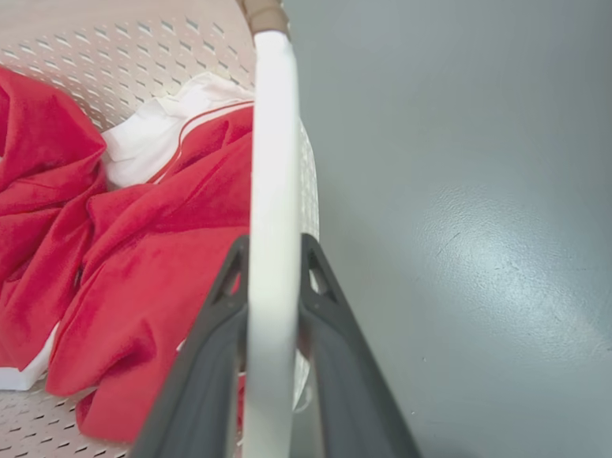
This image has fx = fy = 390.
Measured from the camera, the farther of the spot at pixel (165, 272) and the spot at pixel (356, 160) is the spot at pixel (356, 160).
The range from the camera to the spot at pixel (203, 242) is 165 millimetres.
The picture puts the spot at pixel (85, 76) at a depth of 187 millimetres.
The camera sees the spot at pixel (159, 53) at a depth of 169 millimetres.
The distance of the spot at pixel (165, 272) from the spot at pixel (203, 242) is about 20 millimetres.
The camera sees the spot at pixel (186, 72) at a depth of 177 millimetres.
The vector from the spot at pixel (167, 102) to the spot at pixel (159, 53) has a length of 27 millimetres.
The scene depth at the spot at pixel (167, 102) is 191 millimetres.
